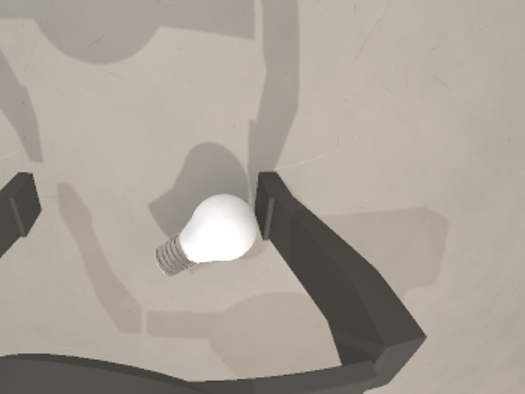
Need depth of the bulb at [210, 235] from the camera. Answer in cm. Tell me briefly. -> Around 13.7 cm.
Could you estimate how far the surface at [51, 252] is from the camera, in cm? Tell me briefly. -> Maybe 17.2 cm.
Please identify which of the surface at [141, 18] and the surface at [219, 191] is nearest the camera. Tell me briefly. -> Looks like the surface at [141, 18].
